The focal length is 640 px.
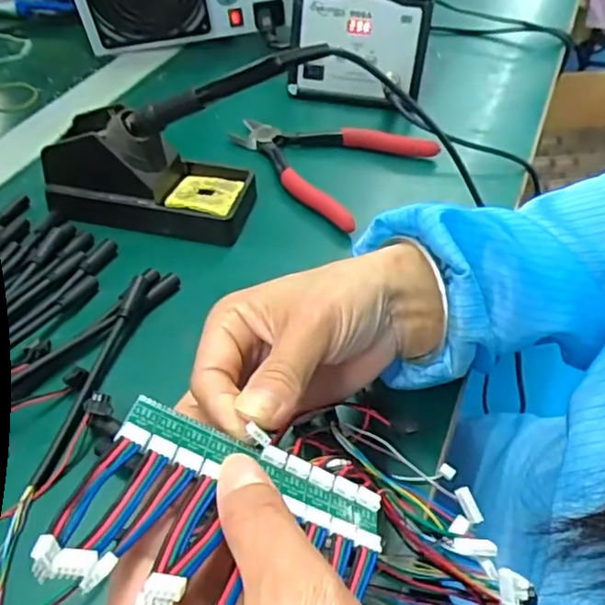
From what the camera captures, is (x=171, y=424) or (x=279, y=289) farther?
(x=279, y=289)

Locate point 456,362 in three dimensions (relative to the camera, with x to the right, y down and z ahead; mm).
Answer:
(74, 29, 305)

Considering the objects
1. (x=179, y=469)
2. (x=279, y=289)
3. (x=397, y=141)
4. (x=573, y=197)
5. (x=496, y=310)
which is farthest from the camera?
(x=397, y=141)

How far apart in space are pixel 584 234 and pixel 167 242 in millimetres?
292

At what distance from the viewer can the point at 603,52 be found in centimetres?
241.9

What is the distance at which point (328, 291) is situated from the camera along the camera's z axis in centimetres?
27.7

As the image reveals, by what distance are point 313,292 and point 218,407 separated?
67mm

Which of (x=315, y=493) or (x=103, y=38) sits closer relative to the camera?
(x=315, y=493)

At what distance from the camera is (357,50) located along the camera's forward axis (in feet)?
2.024

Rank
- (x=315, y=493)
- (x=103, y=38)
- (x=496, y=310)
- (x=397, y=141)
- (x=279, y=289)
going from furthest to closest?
(x=103, y=38)
(x=397, y=141)
(x=496, y=310)
(x=279, y=289)
(x=315, y=493)

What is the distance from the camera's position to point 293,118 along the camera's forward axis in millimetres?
669

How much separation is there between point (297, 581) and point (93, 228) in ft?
1.282

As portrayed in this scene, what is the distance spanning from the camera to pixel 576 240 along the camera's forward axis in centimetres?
33.4

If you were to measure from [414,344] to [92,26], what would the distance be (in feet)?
1.865

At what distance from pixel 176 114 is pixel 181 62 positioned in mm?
314

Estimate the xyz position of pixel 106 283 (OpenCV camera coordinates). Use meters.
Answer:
(-0.139, -0.013, 0.451)

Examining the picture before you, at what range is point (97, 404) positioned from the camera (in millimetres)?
349

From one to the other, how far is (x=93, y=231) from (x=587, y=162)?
1.884 m

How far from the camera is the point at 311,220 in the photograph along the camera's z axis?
507 millimetres

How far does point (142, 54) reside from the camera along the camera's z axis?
0.719 meters

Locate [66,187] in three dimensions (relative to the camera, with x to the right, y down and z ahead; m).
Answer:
(-0.180, -0.088, 0.487)

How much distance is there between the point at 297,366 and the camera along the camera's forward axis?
25.3 centimetres

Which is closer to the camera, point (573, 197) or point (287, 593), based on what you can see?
point (287, 593)
